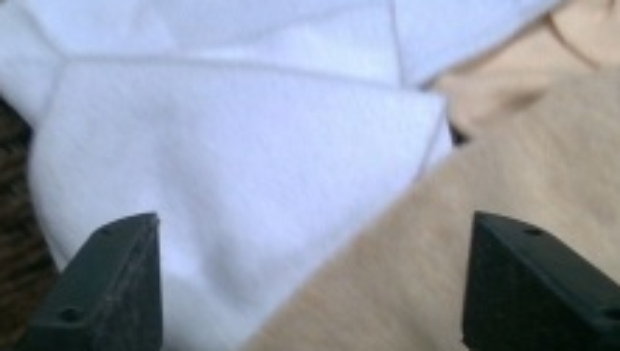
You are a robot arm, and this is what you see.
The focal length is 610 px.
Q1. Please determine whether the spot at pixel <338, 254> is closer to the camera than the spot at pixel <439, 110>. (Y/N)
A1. Y.

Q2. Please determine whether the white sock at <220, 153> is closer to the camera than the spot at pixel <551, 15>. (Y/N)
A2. Y.

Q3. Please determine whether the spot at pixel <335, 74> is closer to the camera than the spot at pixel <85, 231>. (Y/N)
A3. N.

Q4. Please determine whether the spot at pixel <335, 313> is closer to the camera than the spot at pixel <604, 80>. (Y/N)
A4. Y.

